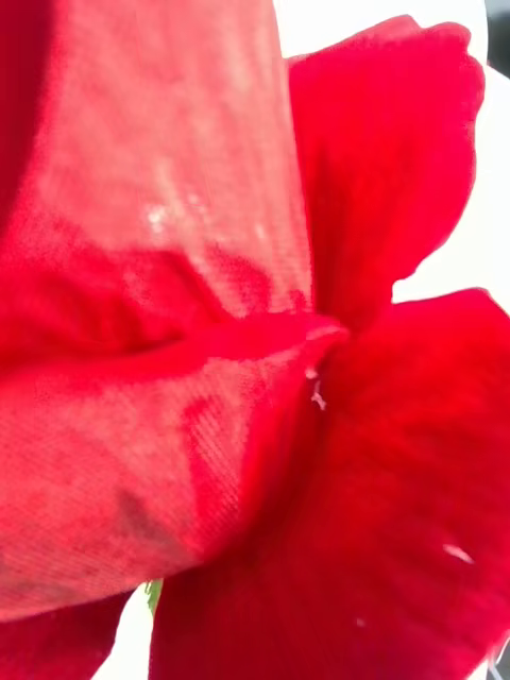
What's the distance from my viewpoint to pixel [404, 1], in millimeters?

238mm from the camera.

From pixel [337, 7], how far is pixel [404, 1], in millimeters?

About 55mm.

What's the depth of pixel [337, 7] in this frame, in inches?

About 8.5in.

